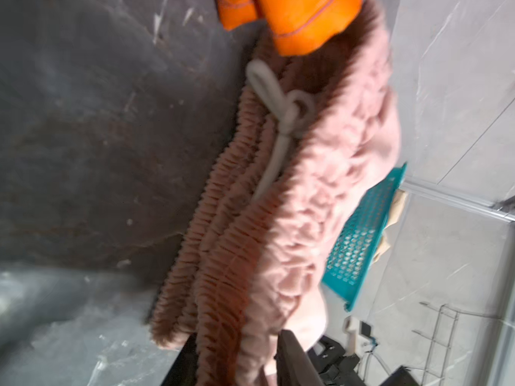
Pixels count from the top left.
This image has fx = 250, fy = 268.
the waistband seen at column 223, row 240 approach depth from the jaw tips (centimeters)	1.7
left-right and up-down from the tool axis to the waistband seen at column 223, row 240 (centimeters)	0.5 to the left; 3.5 up
